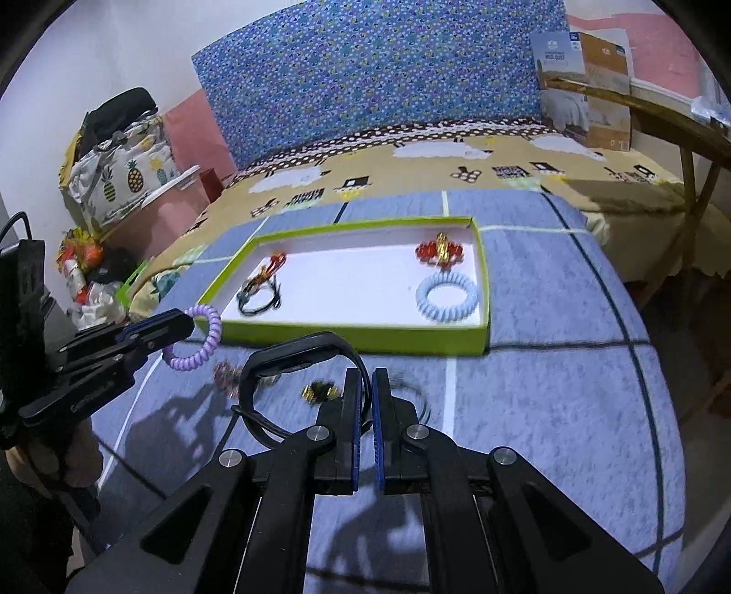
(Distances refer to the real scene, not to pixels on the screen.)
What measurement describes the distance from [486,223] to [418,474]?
0.310m

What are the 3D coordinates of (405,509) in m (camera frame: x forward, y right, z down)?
(0.126, 0.023, 0.113)

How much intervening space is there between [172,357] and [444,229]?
0.277 metres

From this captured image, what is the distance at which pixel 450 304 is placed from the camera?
0.229 metres

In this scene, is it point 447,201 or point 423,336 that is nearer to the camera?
point 423,336

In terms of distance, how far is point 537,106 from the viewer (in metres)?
0.937

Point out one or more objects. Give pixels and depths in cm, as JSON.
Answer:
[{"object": "grey-blue blanket", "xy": [548, 402], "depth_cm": 14.6}]

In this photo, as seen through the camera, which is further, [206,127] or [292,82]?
[206,127]

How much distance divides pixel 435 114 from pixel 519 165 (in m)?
0.722

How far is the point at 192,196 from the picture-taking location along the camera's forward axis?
1.001m

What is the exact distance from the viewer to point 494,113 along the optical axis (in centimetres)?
103.1

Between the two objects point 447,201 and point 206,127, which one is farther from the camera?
point 206,127

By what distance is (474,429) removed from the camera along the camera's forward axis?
15.1 centimetres

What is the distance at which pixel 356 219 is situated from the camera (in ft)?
1.264

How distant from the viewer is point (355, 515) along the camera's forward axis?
0.420 feet

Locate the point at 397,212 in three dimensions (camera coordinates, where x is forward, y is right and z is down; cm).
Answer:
(37.1, 4.7, -13.0)

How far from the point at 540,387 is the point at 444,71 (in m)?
1.407

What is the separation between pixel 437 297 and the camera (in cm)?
23.8
